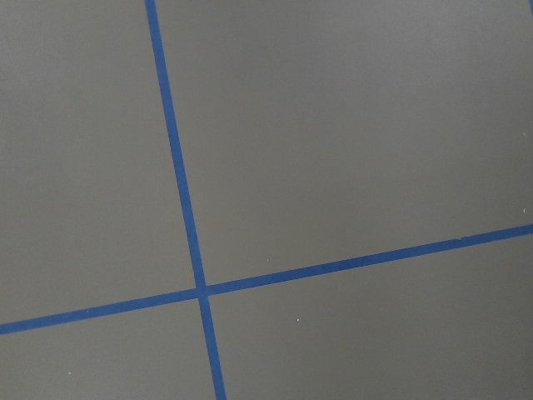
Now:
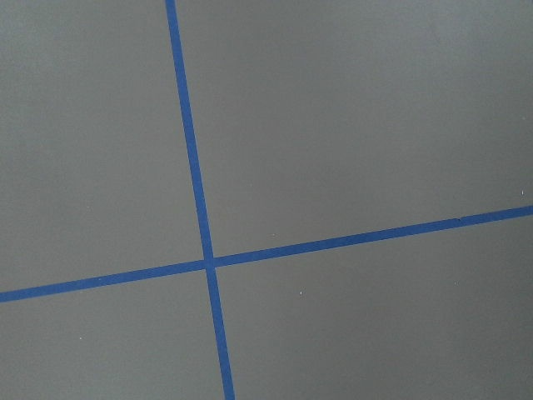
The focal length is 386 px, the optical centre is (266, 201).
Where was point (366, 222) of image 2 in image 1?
[364, 244]
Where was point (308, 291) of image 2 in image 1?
[305, 318]
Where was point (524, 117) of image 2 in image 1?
[524, 132]
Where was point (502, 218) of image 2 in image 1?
[504, 237]
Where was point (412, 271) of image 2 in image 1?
[413, 294]
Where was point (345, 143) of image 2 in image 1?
[340, 163]
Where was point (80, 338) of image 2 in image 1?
[68, 374]
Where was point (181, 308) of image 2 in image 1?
[173, 340]
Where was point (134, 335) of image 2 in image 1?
[125, 369]
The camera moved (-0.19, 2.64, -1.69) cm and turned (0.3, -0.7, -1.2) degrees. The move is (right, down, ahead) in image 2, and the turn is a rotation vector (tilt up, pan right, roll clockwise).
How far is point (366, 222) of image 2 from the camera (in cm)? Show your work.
Match in image 1: (364, 244)
Lens distortion: small
Without the rotation = (364, 244) rotated by (-0.3, 0.7, 1.2) degrees = (368, 248)
Parallax in y = 248 - 222 = 26 px
Pixels from centre = 248 - 201 = 47 px
Depth = (focal length * move down - pixels from centre * move ahead) / parallax = (386 * 2.64 - 47 * (-1.69)) / 26 = (1019.04 - (-79.43)) / 26 = 1098.47 / 26 = 42.2 cm
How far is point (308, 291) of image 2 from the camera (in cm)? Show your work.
Match in image 1: (305, 318)
Lens distortion: small
Without the rotation = (305, 318) rotated by (-0.3, 0.7, 1.2) degrees = (307, 321)
Parallax in y = 321 - 291 = 30 px
Pixels from centre = 321 - 201 = 120 px
Depth = (focal length * move down - pixels from centre * move ahead) / parallax = (386 * 2.64 - 120 * (-1.69)) / 30 = (1019.04 - (-202.8)) / 30 = 1221.84 / 30 = 40.7 cm
